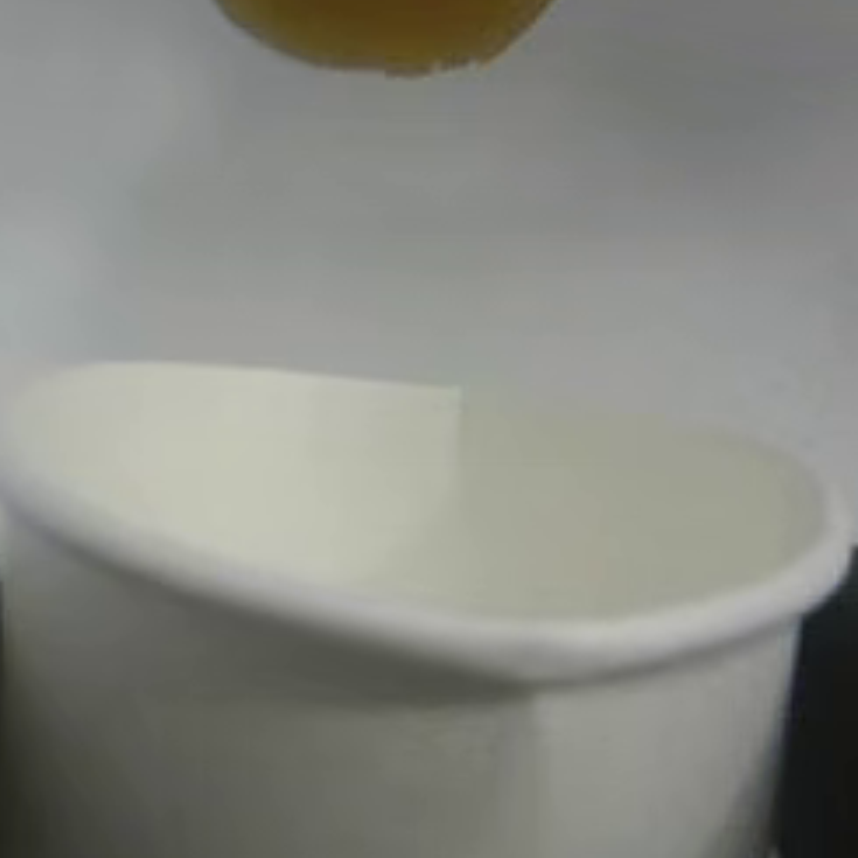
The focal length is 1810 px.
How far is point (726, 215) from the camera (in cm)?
19.8
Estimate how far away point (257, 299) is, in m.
0.186
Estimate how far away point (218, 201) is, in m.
0.188
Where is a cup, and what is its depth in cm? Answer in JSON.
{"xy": [397, 684], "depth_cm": 9.4}
